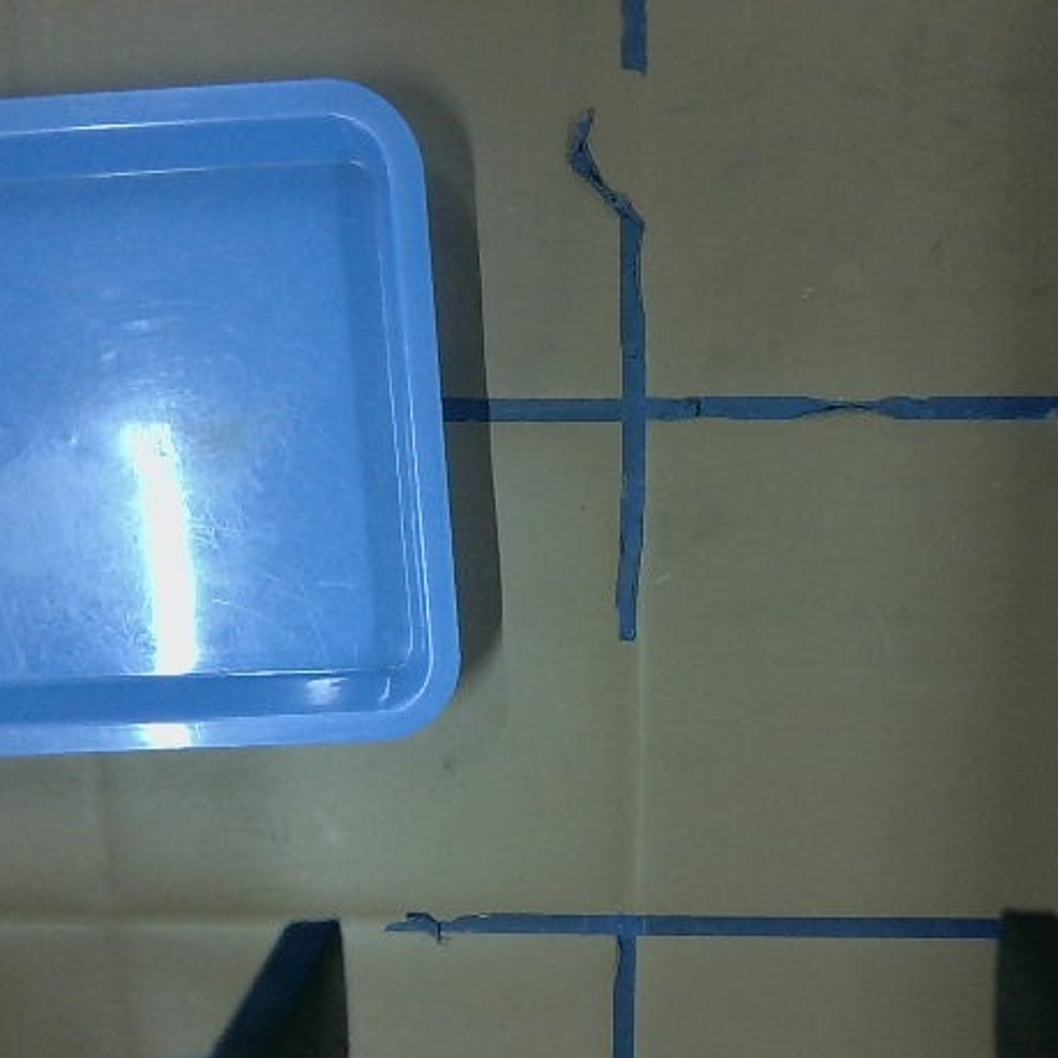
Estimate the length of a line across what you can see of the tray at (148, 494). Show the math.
Physical size ≈ 26.2 cm
Edge pixels: (125, 93), (152, 745)
Size in the image = √((152 − 125)² + (745 − 93)²) = 653 px
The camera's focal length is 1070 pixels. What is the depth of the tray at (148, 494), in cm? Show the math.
Depth = focal length × physical size / size in the image = 1070 × 26.2 / 653 = 42.9 cm
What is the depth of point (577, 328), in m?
0.45
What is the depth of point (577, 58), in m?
0.43
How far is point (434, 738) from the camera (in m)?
0.49
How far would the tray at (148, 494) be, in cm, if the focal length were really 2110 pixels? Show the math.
Depth = focal length × physical size / size in the image = 2110 × 26.2 / 653 = 84.7 cm
